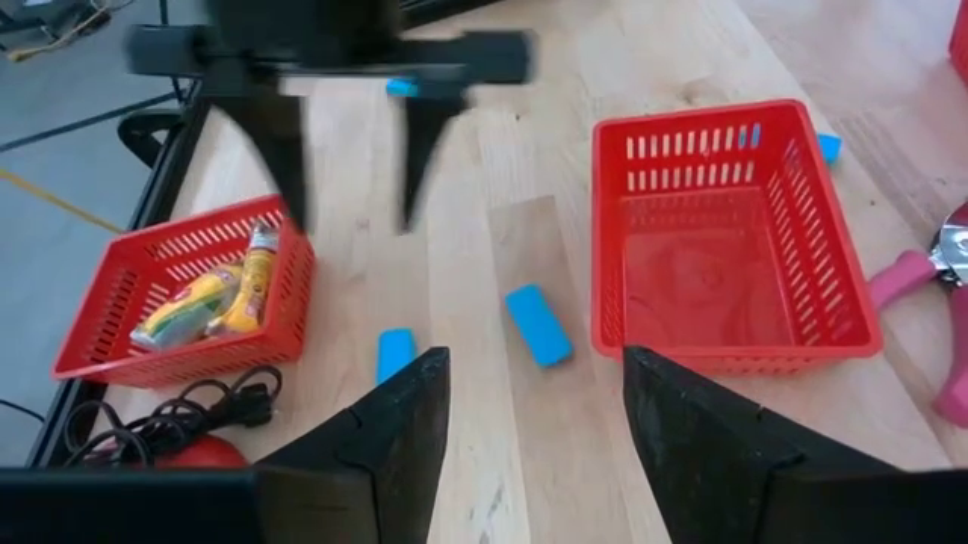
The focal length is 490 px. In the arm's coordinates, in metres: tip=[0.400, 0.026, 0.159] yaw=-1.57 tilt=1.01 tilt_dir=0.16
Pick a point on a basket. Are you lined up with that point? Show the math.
Basket: at (159, 256)
Going straight down, the gripper lands at: (597, 513)
Offset right in the image ≈ -0.301 m
Offset up in the image ≈ 0.186 m
Image right, in the arm's axes = (cos(yaw), sin(yaw)) = (cos(-1.57), sin(-1.57)) = (0.001, -1.000)
Image up, in the arm's axes = (-sin(yaw), cos(yaw)) = (1.000, 0.001)
Move = offset right · image right + offset up · image up = -0.301 · (0.001, -1.000) + 0.186 · (1.000, 0.001) = (0.186, 0.301) m
Target = tip + move = (0.400, 0.026) + (0.186, 0.301) = (0.586, 0.327) m
Length of the move = √(0.186² + 0.301²) = 0.354 m
Lined up (within 0.02 m)? 0.354 ≥ 0.02, so no
